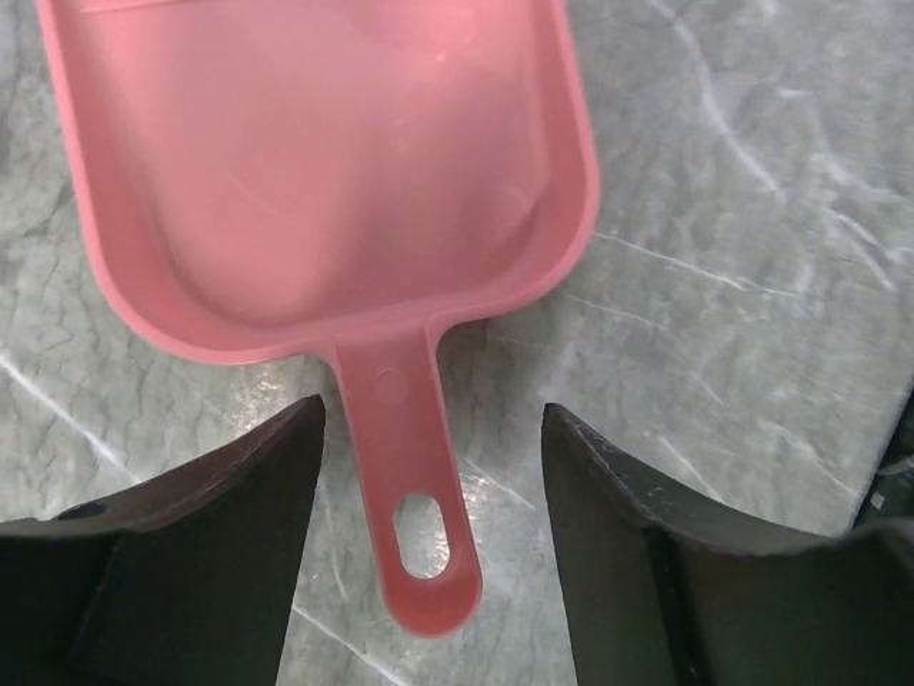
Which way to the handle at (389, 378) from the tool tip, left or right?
left
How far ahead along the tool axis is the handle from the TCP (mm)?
approx. 7 millimetres
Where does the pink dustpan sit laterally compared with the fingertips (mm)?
left by 32 millimetres
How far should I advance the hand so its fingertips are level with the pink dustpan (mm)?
approx. 69 millimetres
